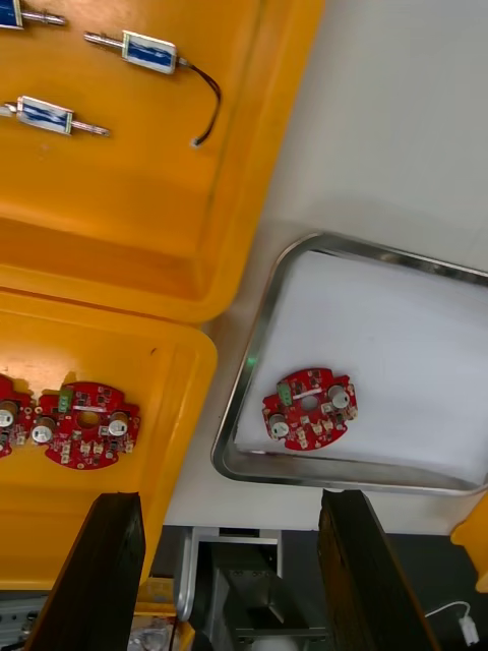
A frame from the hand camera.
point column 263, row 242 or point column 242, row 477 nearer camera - point column 263, row 242
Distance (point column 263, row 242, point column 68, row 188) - 5.8 inches
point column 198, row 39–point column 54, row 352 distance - 10.0 inches
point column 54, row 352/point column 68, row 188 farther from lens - point column 54, row 352
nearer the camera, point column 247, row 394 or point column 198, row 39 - point column 198, row 39
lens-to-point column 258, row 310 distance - 12.3 inches
